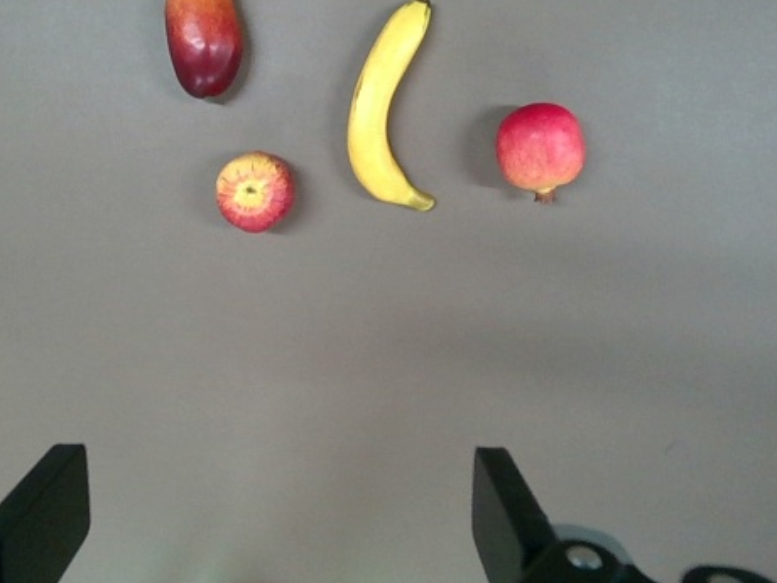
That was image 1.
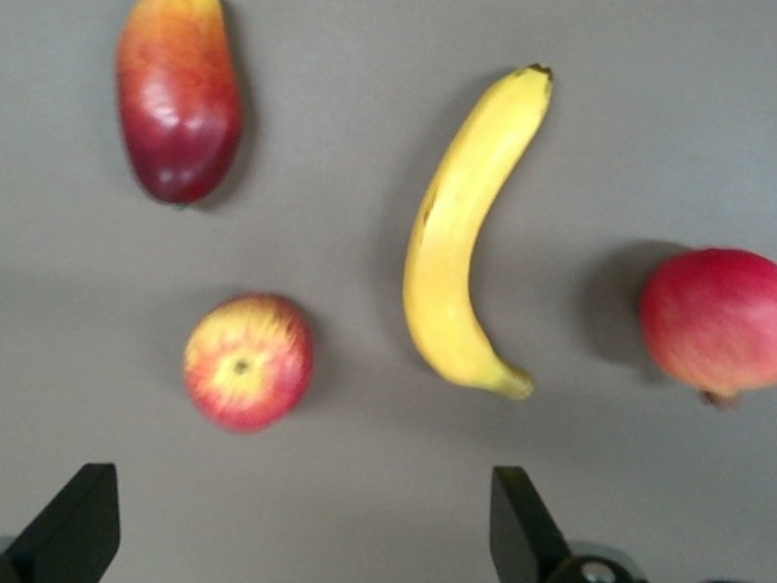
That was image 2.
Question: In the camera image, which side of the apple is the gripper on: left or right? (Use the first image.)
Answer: right

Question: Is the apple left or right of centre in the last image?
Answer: left

